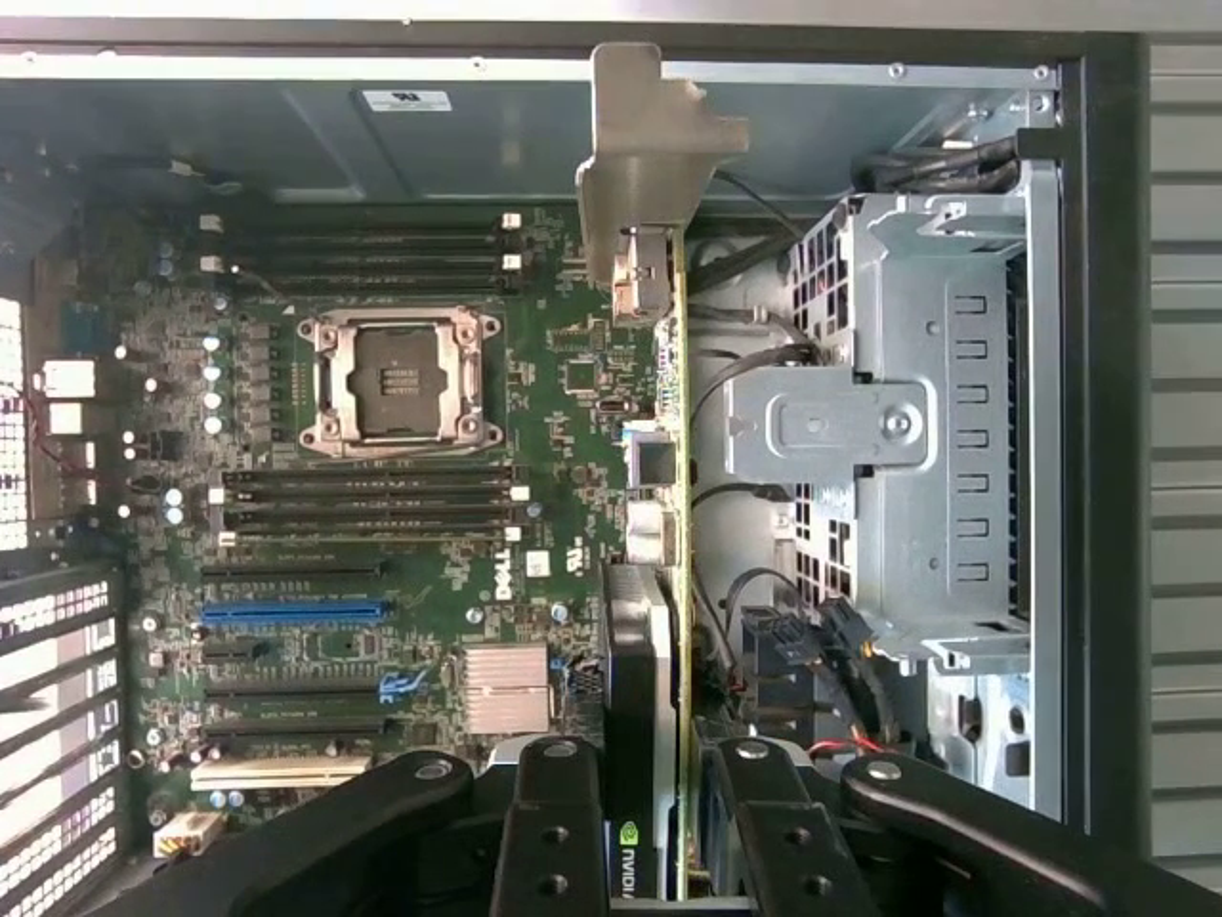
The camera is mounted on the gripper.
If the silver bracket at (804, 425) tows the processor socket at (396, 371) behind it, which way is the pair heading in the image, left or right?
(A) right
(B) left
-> (A) right
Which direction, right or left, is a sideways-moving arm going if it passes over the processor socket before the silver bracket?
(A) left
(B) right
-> (B) right
